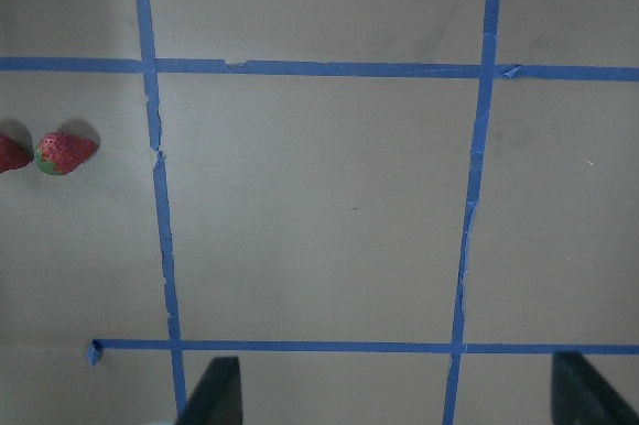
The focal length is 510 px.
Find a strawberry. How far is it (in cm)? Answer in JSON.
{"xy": [62, 152], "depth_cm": 35.9}
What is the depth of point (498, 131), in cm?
38.5
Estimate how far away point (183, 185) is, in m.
0.396
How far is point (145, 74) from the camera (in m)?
0.369
